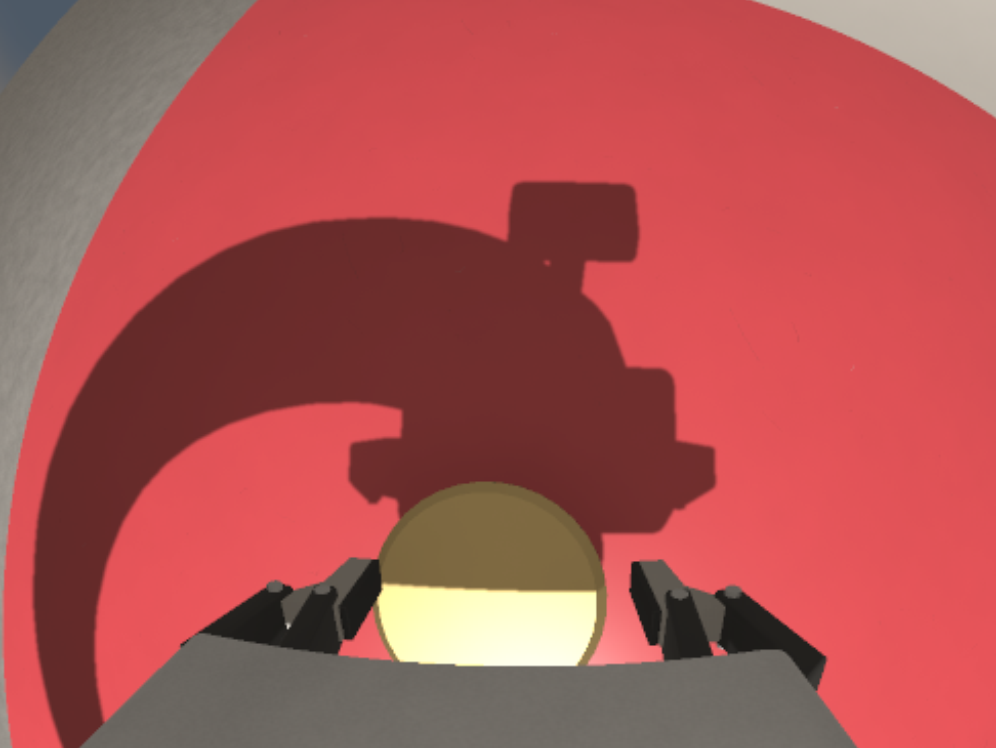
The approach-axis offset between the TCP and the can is 0.014 meters.
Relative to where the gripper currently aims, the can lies 0.005 meters left and 0.008 meters down.
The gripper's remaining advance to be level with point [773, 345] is 0.077 meters.
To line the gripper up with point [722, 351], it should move 0.094 meters right and 0.070 meters up.
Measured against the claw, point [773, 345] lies right.
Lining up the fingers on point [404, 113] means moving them 0.067 meters left and 0.213 meters up.
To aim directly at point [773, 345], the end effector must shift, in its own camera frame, up.
